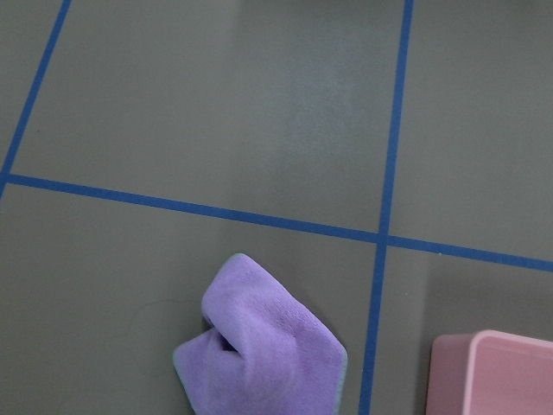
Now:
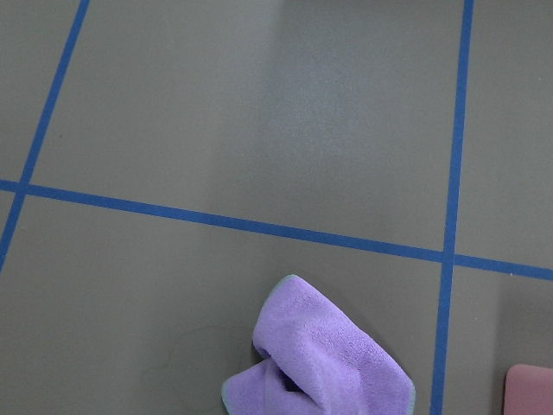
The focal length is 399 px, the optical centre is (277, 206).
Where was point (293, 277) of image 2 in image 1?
[240, 255]
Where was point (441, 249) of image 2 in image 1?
[376, 231]
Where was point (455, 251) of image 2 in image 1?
[389, 232]
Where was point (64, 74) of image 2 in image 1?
[43, 76]
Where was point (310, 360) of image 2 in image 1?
[241, 321]
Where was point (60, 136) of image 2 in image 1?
[38, 131]
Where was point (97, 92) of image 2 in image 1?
[72, 92]
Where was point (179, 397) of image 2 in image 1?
[136, 362]
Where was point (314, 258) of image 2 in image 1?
[261, 239]
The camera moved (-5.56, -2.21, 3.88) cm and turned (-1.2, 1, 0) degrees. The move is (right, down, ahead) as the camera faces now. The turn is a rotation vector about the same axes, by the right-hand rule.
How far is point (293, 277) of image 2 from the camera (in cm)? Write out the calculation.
Same point in image 1: (240, 255)
Lens distortion: small
With the camera's turn undone = (240, 255) rotated by (1.2, -1, 0) degrees = (233, 247)
Disparity in x = 233 - 293 = -60 px
Pixels from centre = 233 - 277 = -44 px
Depth = (focal length * move right - pixels from centre * move ahead) / disparity = (399 * (-5.56) - (-44) * 3.88) / (-60) = (-2218.44 - (-170.72)) / (-60) = -2047.72 / (-60) = 34.1 cm
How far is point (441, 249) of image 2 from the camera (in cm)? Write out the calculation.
Same point in image 1: (376, 231)
Lens distortion: small
With the camera's turn undone = (376, 231) rotated by (1.2, -1, 0) degrees = (369, 223)
Disparity in x = 369 - 441 = -72 px
Pixels from centre = 369 - 277 = 92 px
Depth = (focal length * move right - pixels from centre * move ahead) / disparity = (399 * (-5.56) - 92 * 3.88) / (-72) = (-2218.44 - 356.96) / (-72) = -2575.4 / (-72) = 35.8 cm
